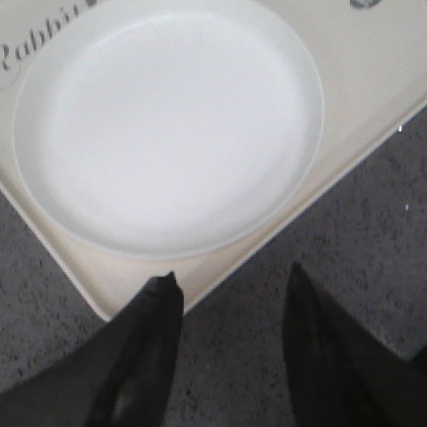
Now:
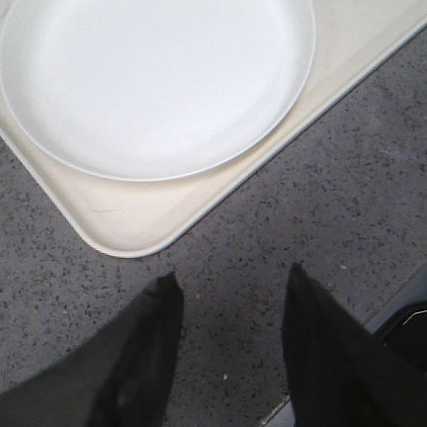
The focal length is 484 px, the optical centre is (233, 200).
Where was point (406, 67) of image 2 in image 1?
[414, 139]
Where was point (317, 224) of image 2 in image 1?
hidden
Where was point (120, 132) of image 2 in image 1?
[132, 199]
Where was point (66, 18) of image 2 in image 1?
[80, 81]
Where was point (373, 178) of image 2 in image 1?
[381, 251]
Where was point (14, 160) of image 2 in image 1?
[26, 228]
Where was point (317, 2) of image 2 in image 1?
[326, 69]
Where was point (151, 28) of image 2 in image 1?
[163, 93]
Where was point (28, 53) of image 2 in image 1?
[43, 118]
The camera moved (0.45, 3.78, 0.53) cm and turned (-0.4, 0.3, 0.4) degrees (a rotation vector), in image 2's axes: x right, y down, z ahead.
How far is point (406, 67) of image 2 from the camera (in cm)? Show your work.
Same point in image 1: (414, 139)
Lens distortion: small
With the camera's turn undone = (414, 139) rotated by (0.4, -0.3, -0.4) degrees = (411, 134)
Parallax in y = 134 - 67 = 67 px
Pixels from centre = 134 - 200 = -66 px
Depth = (focal length × move down - pixels from centre × move ahead) / parallax = (484 × 3.78 - (-66) × 0.53) / 67 = (1829.52 - (-34.98)) / 67 = 1864.5 / 67 = 27.8 cm
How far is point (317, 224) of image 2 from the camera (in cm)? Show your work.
Same point in image 1: hidden, so can't triangulate
Depth ≈ 25.8 cm
